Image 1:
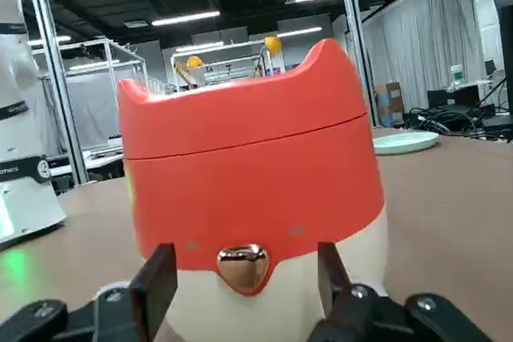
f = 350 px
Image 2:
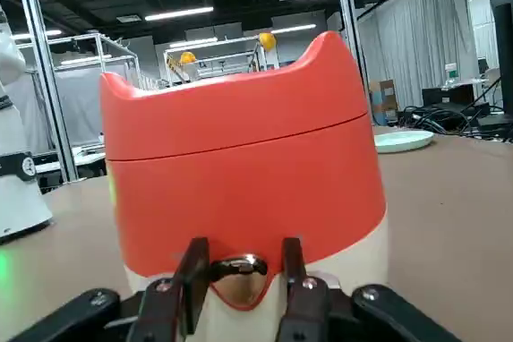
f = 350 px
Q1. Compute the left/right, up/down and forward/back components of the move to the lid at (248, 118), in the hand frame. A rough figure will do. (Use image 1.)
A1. 0 cm to the left; 6 cm up; 2 cm forward.

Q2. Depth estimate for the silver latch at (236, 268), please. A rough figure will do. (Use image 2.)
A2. Approx. 15 cm.

